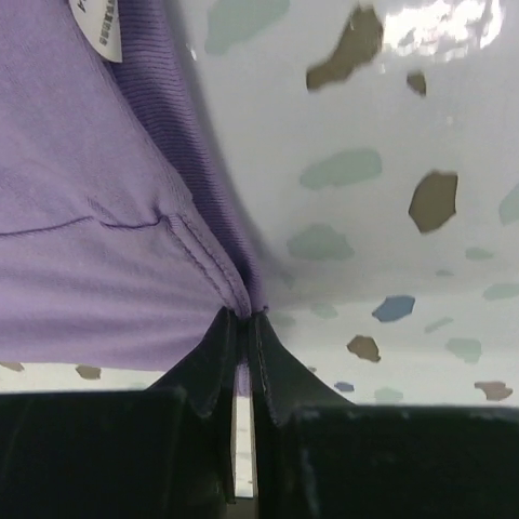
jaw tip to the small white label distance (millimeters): 94
